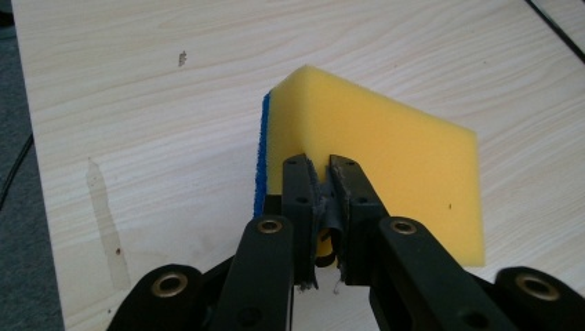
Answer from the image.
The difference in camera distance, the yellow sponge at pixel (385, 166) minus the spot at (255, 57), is -4 inches.
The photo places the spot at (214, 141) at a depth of 9 inches.
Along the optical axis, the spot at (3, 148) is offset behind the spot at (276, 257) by 32 inches.
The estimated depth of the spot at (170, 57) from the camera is 10 inches.
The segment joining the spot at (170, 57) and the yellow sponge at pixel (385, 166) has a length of 8 inches.
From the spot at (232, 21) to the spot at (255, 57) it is 2 inches.
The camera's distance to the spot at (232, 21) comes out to 10 inches.
